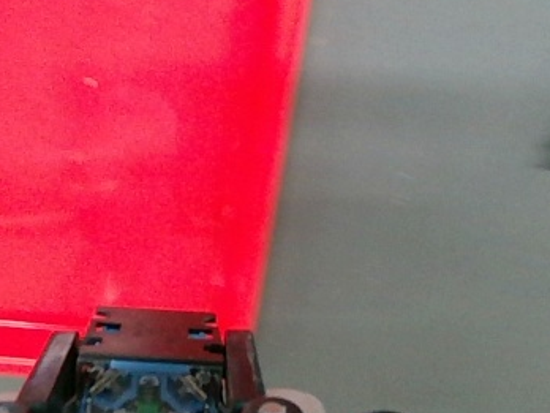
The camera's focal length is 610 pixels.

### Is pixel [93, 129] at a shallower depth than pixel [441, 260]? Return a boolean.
true

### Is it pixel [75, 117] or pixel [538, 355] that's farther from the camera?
pixel [538, 355]

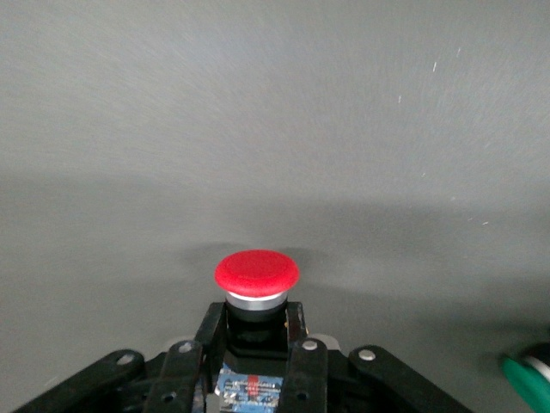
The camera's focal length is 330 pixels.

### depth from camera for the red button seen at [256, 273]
approx. 142 millimeters

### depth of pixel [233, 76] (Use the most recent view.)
approx. 182 millimeters

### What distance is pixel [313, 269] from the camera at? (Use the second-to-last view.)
approx. 470 millimeters

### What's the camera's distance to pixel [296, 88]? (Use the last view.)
approx. 184 millimeters

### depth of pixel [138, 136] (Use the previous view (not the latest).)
approx. 402 millimeters

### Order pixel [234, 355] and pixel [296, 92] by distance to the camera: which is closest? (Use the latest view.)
pixel [234, 355]

